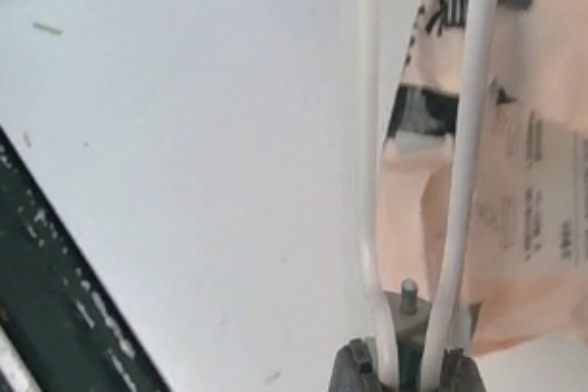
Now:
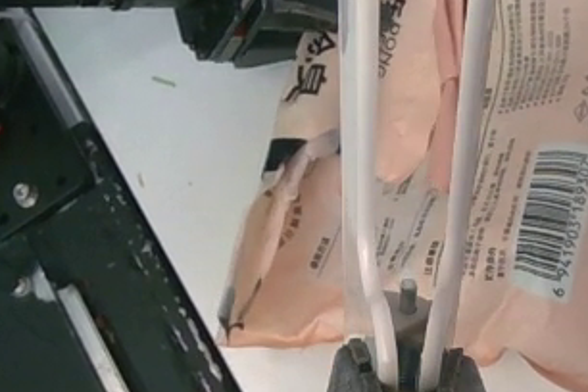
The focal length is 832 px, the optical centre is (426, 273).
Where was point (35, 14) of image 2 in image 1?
out of view
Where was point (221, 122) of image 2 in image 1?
[117, 76]
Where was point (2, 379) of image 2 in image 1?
out of view
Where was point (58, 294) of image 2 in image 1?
out of view
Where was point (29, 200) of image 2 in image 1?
out of view
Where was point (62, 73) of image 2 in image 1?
out of view
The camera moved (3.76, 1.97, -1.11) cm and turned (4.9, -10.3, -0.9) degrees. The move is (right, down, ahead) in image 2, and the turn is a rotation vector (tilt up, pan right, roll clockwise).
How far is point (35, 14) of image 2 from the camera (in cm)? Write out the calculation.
Match in image 1: out of view, so can't triangulate
Depth ≈ 51.7 cm
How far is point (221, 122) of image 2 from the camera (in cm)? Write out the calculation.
Match in image 1: (117, 76)
Lens distortion: small
With the camera's turn undone = (117, 76) rotated by (-4.9, 10.3, 0.9) degrees = (284, 154)
Parallax in x = 284 − 221 = 63 px
Pixels from centre = 284 − 426 = -142 px
Depth = (focal length × move right − pixels from centre × move ahead) / parallax = (832 × 3.76 − (-142) × (-1.11)) / 63 = (3128.32 − 157.62) / 63 = 2970.7 / 63 = 47.2 cm
